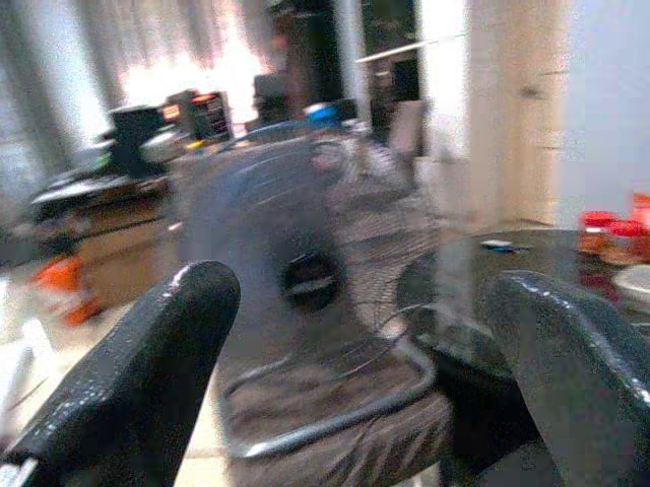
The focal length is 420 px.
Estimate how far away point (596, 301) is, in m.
0.075
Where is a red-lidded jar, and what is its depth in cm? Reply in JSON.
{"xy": [594, 222], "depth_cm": 105.7}
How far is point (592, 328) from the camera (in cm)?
6.9
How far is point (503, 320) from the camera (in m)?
0.097
